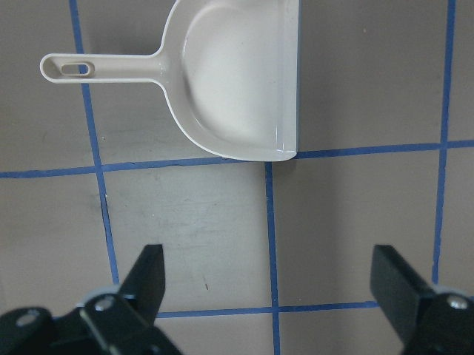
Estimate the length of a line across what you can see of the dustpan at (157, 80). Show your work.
Real size ≈ 29.9 cm
Endpoints: (49, 80), (297, 80)
Size in the image = 297 − 49 = 248 px
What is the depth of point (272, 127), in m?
0.47
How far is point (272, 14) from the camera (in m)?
0.45
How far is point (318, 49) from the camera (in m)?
0.46
